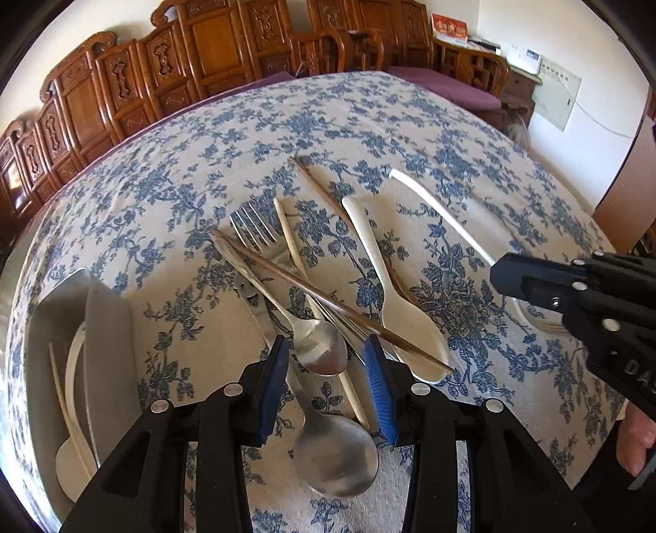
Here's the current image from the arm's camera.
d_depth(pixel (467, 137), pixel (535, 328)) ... 0.145 m
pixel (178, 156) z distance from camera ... 0.294 m
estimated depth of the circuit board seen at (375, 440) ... Not in the image
